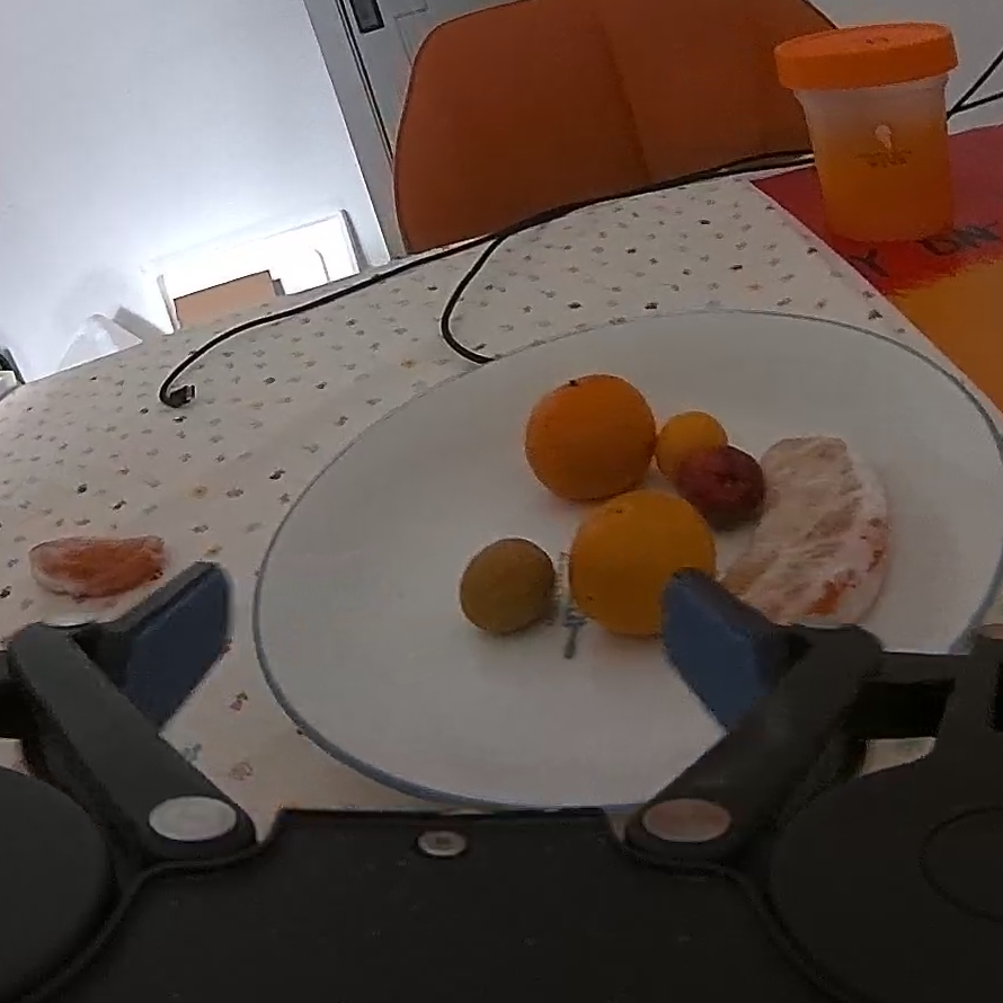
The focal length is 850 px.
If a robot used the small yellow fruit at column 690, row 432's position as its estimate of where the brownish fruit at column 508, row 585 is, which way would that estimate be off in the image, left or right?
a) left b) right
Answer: b
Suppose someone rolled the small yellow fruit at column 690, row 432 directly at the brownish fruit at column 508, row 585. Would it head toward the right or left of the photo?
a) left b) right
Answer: a
